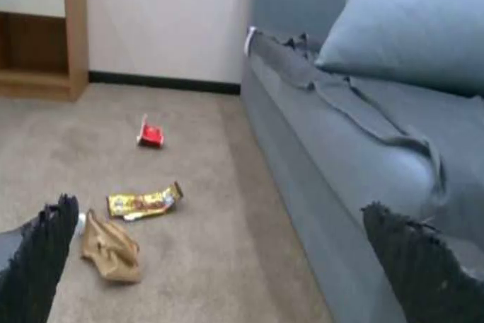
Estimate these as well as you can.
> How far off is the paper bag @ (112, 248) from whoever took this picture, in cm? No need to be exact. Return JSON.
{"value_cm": 71}
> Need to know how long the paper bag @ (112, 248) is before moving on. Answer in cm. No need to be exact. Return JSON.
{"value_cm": 17}
